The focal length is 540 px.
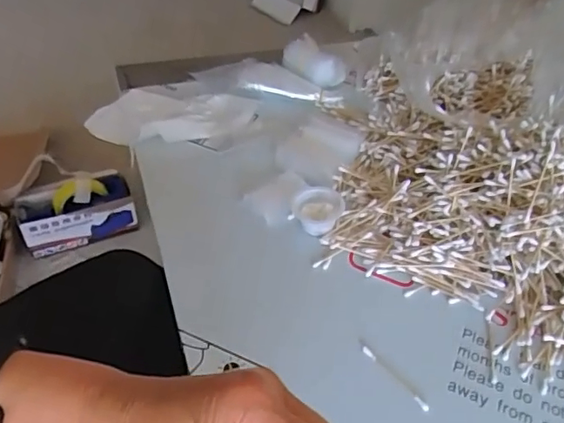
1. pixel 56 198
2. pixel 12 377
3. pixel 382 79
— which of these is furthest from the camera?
pixel 56 198

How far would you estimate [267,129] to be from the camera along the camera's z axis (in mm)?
666

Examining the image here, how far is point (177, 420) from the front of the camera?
24.3 cm

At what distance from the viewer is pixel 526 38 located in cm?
69.1

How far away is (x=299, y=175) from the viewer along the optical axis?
602 mm

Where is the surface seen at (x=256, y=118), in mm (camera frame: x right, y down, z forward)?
(-32, -119, 693)

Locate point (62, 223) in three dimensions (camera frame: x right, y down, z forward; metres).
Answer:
(-0.421, 0.022, 1.069)

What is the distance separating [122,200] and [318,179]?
60.3 centimetres

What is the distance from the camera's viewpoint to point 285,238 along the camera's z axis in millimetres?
557

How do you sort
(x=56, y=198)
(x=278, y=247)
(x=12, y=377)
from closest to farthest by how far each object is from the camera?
(x=12, y=377)
(x=278, y=247)
(x=56, y=198)

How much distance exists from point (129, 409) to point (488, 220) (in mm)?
390

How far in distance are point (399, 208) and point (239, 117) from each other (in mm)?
245

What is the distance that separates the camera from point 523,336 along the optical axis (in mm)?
473

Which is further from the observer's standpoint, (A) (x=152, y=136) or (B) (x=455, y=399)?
(A) (x=152, y=136)

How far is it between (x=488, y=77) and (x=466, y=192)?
9.17 inches

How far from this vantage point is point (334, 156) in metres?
0.613

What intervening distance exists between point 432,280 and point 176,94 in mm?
417

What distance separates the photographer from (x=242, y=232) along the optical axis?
22.15 inches

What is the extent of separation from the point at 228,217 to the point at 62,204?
600 mm

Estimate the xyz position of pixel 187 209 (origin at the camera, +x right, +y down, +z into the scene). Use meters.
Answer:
(-0.099, -0.002, 0.576)

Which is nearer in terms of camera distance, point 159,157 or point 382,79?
point 159,157

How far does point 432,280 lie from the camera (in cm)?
51.5

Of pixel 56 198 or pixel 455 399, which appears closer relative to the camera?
pixel 455 399
